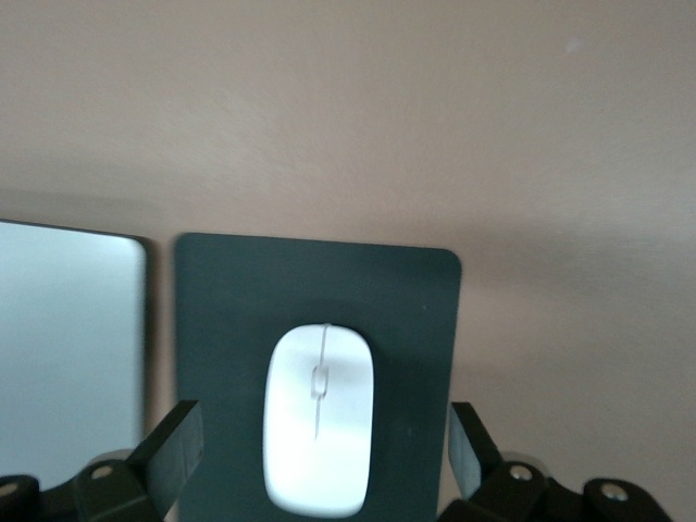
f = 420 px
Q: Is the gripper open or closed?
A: The gripper is open.
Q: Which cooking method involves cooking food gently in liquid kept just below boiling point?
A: Simmering
Q: The point at (406,477): less than 54 cm from camera?
A: Yes
Q: what depth is the mouse near (319,420) at
In cm, please.
A: The camera sees the mouse near (319,420) at a depth of 22.1 cm.
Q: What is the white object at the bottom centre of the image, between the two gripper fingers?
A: It is a white computer mouse.
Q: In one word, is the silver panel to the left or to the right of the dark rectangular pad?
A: Left
